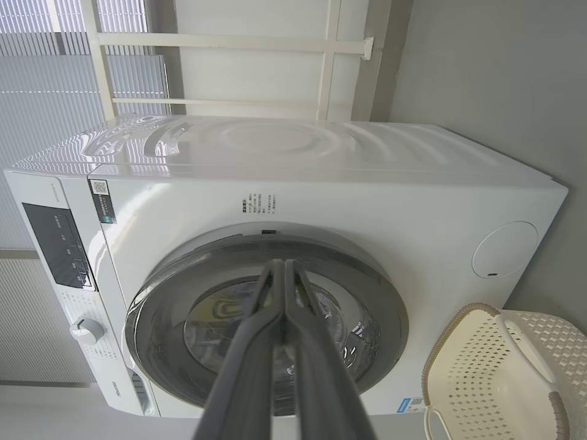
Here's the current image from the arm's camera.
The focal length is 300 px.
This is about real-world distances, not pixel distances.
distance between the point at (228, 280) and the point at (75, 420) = 198.6 centimetres
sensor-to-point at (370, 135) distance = 59.2 centimetres
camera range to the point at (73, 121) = 105.7 centimetres
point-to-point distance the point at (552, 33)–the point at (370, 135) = 30.3 centimetres
